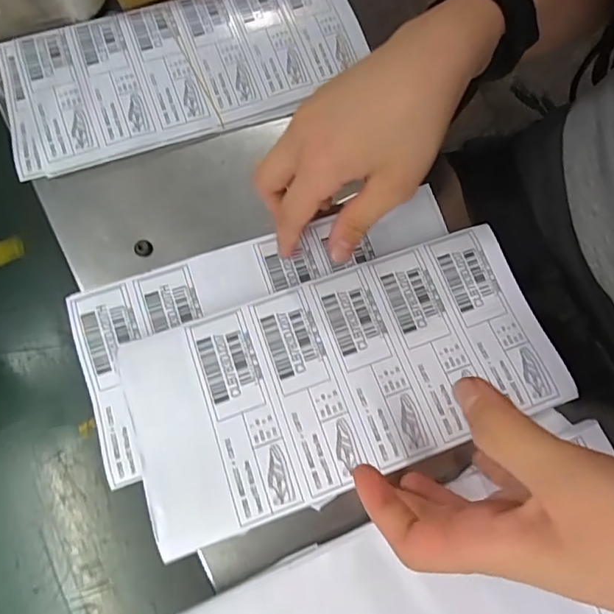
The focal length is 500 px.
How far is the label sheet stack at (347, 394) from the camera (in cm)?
29.5
